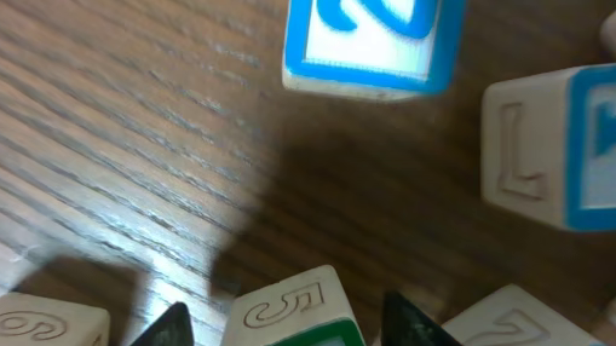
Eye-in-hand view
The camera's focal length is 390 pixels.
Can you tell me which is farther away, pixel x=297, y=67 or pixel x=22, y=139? Pixel x=22, y=139.
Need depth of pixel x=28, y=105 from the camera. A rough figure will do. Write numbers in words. Ten centimetres.
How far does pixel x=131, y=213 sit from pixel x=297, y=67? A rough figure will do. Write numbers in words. Six centimetres.
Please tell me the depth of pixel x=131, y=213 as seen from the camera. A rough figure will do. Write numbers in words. Ten centimetres.
